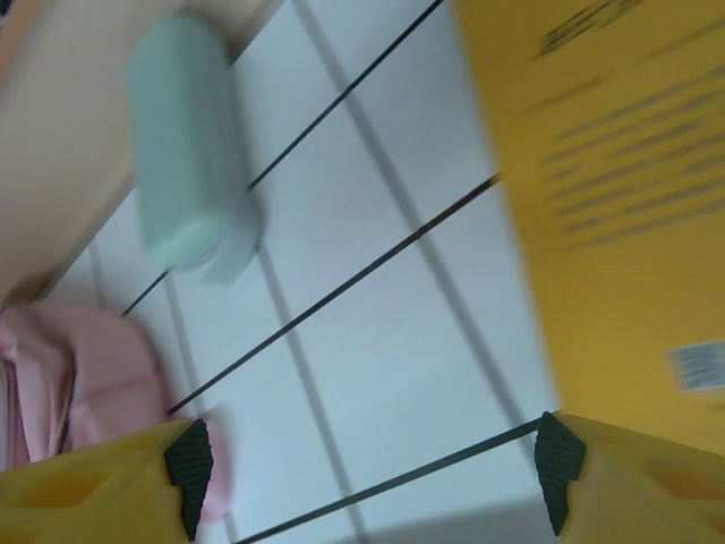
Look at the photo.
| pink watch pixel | Not found. |
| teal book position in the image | Teal book not visible. |
| the spot at x=572, y=474 range from camera (centimeters) | 7.8 |
| mint-green case position in the image | x=182, y=159 |
| yellow book pixel | x=612, y=204 |
